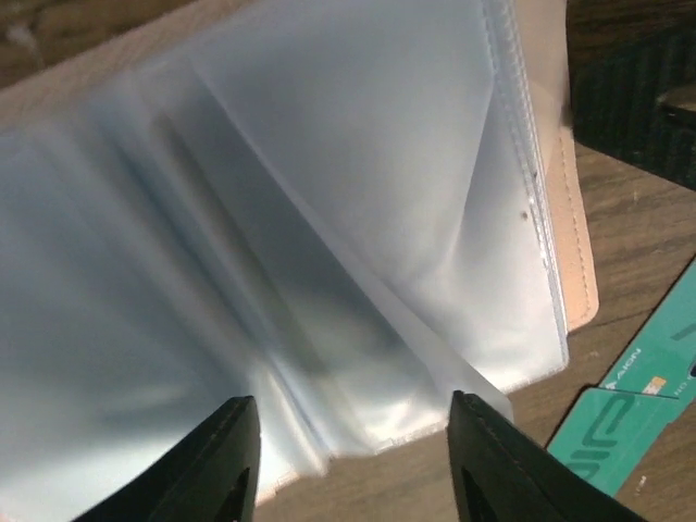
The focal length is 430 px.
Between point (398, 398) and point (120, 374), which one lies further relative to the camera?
point (398, 398)

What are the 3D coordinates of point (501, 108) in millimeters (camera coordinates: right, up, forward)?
(31, 32, 87)

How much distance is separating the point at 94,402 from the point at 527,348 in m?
0.109

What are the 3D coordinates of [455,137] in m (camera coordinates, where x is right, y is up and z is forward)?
(0.020, 0.025, 0.085)

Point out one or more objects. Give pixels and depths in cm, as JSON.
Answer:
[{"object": "teal credit card", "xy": [620, 418], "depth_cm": 15.3}, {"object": "card holder", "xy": [327, 218], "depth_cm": 8.2}]

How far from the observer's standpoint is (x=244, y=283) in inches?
3.32

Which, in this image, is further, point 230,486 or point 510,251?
point 510,251

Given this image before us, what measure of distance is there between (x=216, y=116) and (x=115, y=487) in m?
0.089

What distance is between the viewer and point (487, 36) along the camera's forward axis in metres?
0.080

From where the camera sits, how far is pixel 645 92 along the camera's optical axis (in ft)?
0.252

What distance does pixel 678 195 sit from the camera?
0.117 m

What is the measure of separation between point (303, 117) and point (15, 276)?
59 mm

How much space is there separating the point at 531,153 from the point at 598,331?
6.8 cm

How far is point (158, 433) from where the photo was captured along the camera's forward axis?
0.314 feet

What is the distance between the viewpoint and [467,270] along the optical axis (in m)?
0.098

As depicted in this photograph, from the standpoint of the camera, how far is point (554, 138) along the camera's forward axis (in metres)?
0.097

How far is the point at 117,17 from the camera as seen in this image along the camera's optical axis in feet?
0.216

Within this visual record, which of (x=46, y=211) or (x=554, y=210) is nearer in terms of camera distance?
(x=46, y=211)
